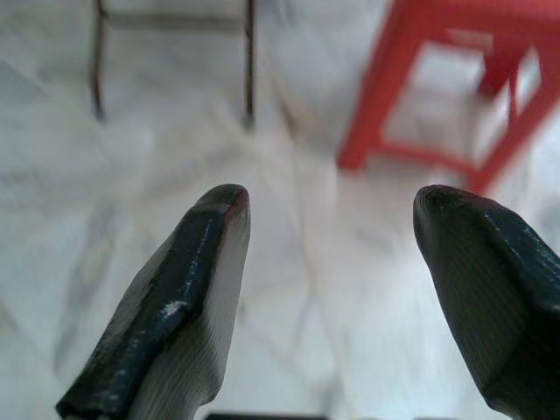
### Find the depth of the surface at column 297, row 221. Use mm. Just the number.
826

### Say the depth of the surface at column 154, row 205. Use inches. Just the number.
33

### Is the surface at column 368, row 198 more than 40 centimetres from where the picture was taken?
Yes.

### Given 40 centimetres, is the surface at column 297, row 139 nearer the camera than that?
No.

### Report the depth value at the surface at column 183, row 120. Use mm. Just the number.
930

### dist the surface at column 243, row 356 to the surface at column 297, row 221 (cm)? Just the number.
31

